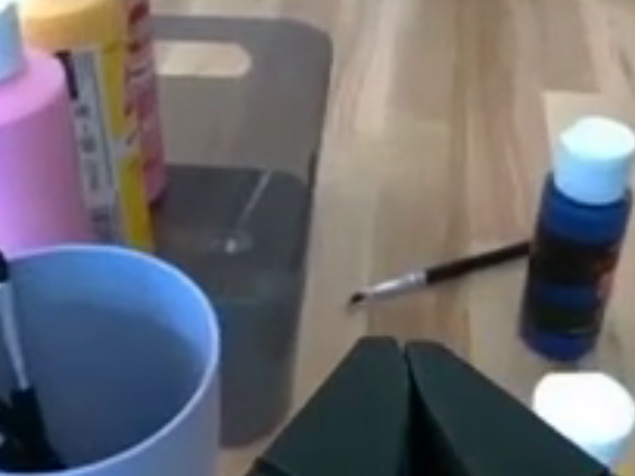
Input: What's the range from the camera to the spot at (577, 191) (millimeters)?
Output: about 370 millimeters
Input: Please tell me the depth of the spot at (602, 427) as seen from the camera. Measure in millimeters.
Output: about 262 millimeters
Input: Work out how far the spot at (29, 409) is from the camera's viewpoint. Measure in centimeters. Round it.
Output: about 27 centimeters
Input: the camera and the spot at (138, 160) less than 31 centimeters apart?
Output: no
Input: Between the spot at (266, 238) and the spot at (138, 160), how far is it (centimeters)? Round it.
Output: about 8 centimeters
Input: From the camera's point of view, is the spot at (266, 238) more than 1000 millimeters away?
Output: no
